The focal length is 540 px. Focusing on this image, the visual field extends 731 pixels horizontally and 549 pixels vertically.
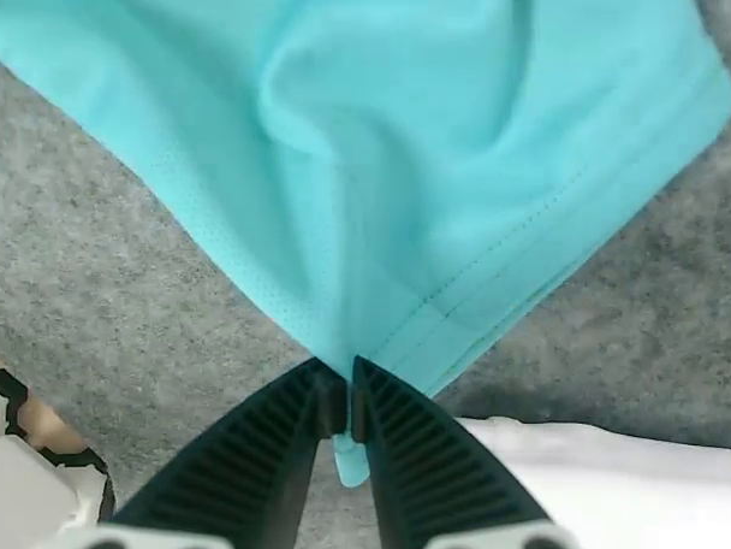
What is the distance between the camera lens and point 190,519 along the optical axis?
8.1 cm

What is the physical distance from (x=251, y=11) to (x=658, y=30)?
0.354 feet

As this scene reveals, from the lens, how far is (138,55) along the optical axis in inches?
5.97

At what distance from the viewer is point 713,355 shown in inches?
7.63

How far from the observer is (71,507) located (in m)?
0.24

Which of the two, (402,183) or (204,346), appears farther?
(204,346)

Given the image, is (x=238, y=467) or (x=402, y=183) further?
(x=402, y=183)

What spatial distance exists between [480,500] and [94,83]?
0.14m

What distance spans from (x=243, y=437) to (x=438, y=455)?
3.5cm

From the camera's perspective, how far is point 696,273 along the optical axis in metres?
0.18

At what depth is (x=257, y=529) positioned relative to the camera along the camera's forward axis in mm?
81

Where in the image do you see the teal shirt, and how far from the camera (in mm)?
[406, 171], 161 mm

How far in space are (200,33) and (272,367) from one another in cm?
12.3

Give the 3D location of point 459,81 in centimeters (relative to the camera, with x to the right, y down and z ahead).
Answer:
(2.7, -5.4, 15.2)

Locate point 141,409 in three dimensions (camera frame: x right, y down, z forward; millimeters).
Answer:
(-96, 58, 235)

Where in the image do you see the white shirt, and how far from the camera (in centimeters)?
(587, 484), 18.4 centimeters

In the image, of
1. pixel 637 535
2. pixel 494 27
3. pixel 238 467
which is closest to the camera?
pixel 238 467

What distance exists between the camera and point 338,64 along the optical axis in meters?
0.15

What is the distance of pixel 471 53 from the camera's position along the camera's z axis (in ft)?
0.49
